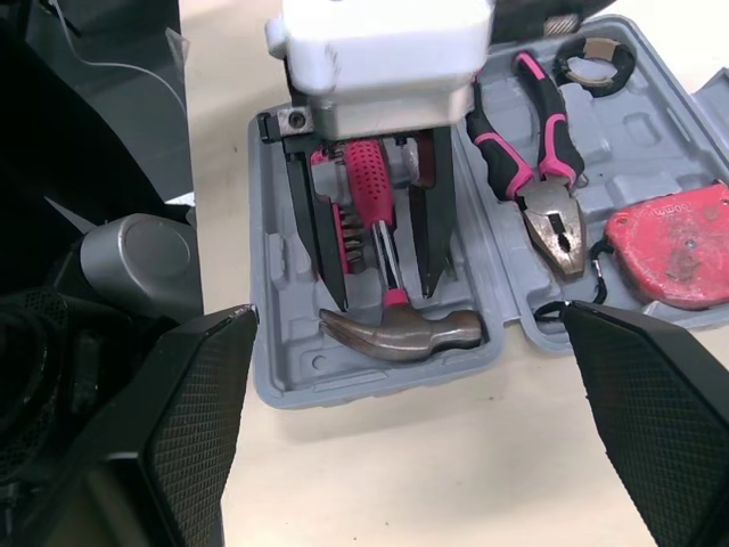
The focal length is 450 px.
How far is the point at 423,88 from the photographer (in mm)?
117

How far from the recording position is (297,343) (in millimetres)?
231

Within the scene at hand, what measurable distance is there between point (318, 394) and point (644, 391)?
16.4 centimetres

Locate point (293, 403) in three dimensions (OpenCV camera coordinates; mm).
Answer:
(-34, 60, 213)

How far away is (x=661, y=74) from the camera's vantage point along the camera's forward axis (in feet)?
0.816

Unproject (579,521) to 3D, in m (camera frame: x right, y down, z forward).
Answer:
(0.091, 0.104, 0.190)

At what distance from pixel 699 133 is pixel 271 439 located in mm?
270

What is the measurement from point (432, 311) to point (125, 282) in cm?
25.2

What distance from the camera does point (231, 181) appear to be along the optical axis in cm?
30.4

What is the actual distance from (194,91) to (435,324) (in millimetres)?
278

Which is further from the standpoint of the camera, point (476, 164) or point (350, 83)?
point (476, 164)

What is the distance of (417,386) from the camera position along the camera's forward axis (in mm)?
225

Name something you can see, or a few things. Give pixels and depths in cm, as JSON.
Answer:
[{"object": "red tape measure", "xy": [673, 233], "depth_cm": 20.4}]

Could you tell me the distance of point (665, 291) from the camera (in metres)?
0.193

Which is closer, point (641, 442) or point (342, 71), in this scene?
point (641, 442)

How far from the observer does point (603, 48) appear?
0.885 feet

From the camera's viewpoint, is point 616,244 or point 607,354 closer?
point 607,354

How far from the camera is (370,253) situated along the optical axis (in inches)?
9.47
